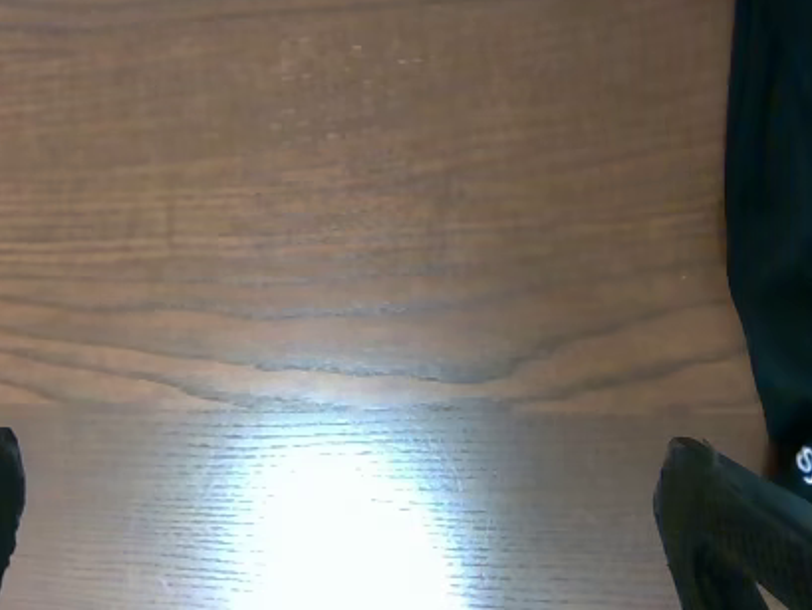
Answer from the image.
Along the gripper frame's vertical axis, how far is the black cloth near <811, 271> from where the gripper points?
1.7 in down.
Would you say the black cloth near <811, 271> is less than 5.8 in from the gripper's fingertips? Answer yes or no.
No.
